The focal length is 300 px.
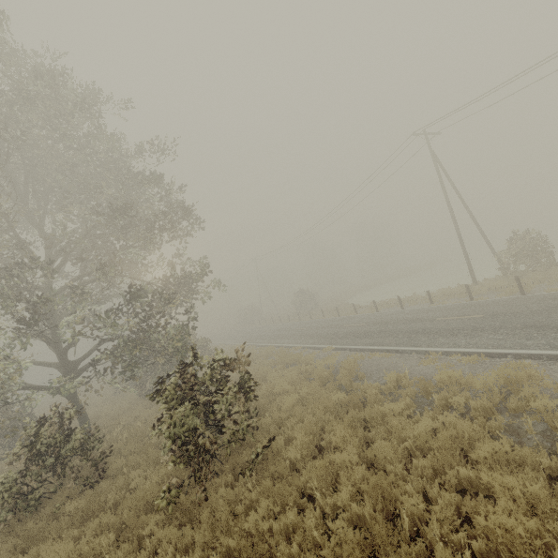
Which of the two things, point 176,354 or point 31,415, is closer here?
point 176,354

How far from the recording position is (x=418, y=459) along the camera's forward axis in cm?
570

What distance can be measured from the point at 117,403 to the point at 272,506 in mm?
17963

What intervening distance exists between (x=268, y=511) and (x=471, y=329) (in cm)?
1011

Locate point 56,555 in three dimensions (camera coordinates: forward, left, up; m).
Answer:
(5.73, 4.22, -5.24)

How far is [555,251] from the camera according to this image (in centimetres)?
3018

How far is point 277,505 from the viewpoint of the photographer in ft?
19.3

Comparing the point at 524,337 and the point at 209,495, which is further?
the point at 524,337

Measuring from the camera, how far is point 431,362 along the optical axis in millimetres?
10422

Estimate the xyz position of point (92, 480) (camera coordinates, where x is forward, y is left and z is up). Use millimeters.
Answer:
(8944, 5556, -5985)

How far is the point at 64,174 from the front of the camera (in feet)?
45.0

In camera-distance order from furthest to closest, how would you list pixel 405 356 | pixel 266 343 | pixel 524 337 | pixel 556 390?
pixel 266 343, pixel 405 356, pixel 524 337, pixel 556 390

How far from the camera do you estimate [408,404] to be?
7.90 m

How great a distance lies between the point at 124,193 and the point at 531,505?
18.0 metres

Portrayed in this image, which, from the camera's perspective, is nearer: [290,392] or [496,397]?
[496,397]

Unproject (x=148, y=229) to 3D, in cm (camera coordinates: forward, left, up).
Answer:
(1496, 661, 252)

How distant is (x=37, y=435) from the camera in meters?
8.82

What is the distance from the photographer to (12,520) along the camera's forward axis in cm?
770

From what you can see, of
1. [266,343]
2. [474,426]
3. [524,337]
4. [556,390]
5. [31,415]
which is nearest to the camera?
[474,426]

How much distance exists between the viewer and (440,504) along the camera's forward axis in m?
4.71

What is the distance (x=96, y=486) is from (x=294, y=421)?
6.25 m

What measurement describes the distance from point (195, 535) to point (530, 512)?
530 centimetres
